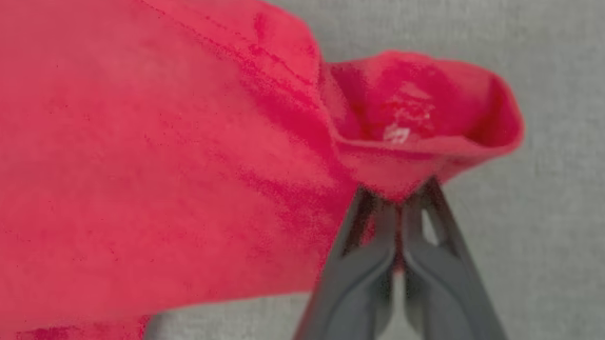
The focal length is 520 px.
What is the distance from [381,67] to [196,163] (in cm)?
7.1

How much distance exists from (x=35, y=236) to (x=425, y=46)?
14.6 cm

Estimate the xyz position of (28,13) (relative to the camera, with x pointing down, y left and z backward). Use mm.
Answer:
(-55, 93, -191)

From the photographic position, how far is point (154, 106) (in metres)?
0.180

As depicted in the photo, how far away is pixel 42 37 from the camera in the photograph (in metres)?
0.189

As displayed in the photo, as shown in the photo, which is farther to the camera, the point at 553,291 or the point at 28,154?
the point at 28,154

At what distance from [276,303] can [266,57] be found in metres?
0.082

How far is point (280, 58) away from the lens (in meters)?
0.172

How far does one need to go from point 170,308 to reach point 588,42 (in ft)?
0.558

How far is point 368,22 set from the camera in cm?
17.5

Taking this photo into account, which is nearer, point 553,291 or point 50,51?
point 553,291

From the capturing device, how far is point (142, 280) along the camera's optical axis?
0.599ft

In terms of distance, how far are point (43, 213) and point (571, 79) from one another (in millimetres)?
185

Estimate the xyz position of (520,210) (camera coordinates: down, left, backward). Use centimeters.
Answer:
(1.4, -7.3, -16.5)

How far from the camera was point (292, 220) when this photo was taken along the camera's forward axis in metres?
0.175

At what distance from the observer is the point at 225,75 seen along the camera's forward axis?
17.7cm

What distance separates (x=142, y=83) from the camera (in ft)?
0.595

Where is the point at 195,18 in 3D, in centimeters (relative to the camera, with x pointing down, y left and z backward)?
(-5.1, 3.5, -17.9)

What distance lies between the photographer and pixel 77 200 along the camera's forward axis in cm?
18.6
